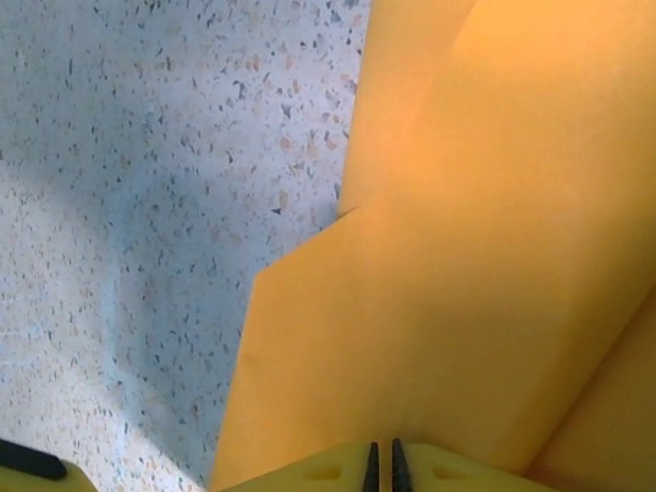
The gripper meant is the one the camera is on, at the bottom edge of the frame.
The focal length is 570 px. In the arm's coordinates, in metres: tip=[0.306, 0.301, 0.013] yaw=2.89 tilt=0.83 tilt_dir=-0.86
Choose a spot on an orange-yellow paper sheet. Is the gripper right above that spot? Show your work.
Orange-yellow paper sheet: at (570, 81)
Going straight down, the gripper lands at: (386, 470)
Offset right in the picture ≈ 0.032 m
Offset up in the picture ≈ 0.057 m
Picture right, in the arm's axes = (cos(yaw), sin(yaw)) = (cos(2.89), sin(2.89)) = (-0.969, 0.249)
Picture up, in the arm's axes = (-sin(yaw), cos(yaw)) = (-0.249, -0.969)
Move = offset right × picture right + offset up × picture up = 0.032 × (-0.969, 0.249) + 0.057 × (-0.249, -0.969) = (-0.045, -0.047) m
Target = tip + move = (0.306, 0.301) + (-0.045, -0.047) = (0.261, 0.254) m
Length of the move = √((-0.045)² + (-0.047)²) = 0.065 m
Lined up (within 0.02 m)? 0.065 ≥ 0.02, so no
